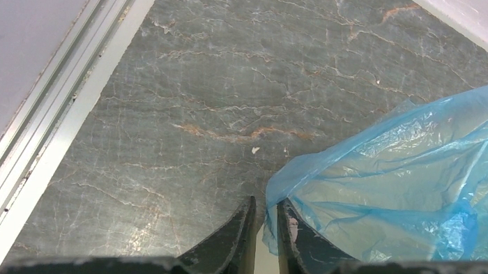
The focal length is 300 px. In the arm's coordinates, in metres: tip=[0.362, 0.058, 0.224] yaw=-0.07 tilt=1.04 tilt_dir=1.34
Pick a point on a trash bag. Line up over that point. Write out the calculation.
Trash bag: pixel (433, 188)
Spot straight below the gripper: (221, 206)
Offset right in the image ≈ 0.060 m
Offset up in the image ≈ 0.004 m
Image right, in the arm's axes = (cos(yaw), sin(yaw)) = (cos(-0.07), sin(-0.07)) = (0.998, -0.070)
Image up, in the arm's axes = (-sin(yaw), cos(yaw)) = (0.070, 0.998)
Move = offset right × image right + offset up × image up = 0.060 × (0.998, -0.070) + 0.004 × (0.070, 0.998) = (0.060, 0.000) m
Target = tip + move = (0.362, 0.058) + (0.060, 0.000) = (0.422, 0.058) m
Distance to move = √(0.060² + 0.000²) = 0.060 m
Lined up before the move (within 0.02 m)? 0.060 ≥ 0.02, so no
